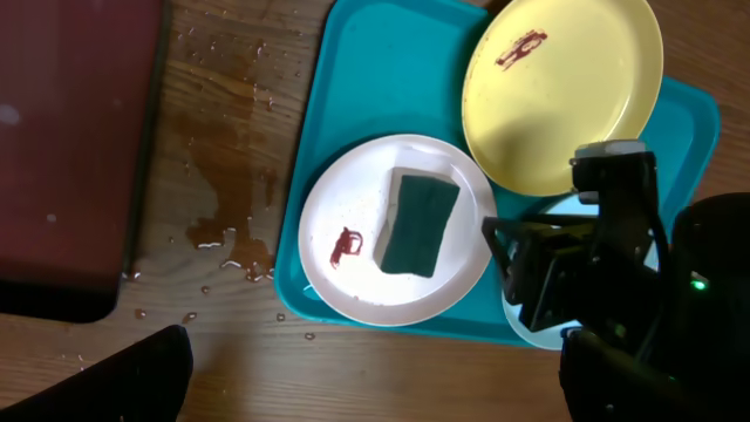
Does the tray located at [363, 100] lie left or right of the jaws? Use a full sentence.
To line up with the tray located at [363, 100], the gripper must shift left.

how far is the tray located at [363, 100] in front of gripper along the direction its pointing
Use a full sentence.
Moving straight along its axis, the tool tip reaches the level of the tray located at [363, 100] after 10.4 inches.

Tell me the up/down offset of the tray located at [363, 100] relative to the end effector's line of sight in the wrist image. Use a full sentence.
The TCP, moving up or down in the tool frame to center on the tray located at [363, 100], needs to go 0.6 inches up.

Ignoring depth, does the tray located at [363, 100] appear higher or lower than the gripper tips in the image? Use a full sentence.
In the image, the tray located at [363, 100] appears higher than the gripper tips.

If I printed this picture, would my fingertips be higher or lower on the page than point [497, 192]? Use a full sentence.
The fingertips are lower in the picture.

